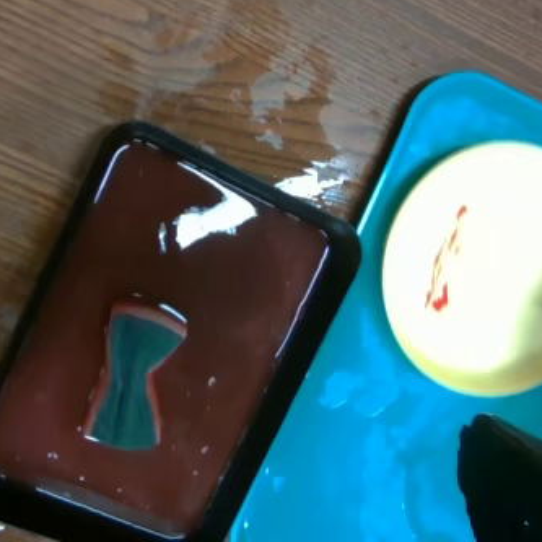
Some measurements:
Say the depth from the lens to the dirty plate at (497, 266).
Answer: Roughly 0.406 m
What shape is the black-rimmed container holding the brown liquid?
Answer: Rectangular with rounded corners
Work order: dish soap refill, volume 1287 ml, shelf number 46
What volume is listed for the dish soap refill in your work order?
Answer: The listed volume is 1287 ml.
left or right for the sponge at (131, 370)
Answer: Left
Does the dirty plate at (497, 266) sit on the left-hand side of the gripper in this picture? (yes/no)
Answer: No
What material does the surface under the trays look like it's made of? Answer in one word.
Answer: Wood
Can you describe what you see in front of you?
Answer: A black tray filled with reddish-brown liquid sits on a wet wooden surface, with a green, pinched-in sponge in it. Beside it is a bright blue tray holding a round, pale plate with red smears on it. A dark object is partly visible at the right edge.
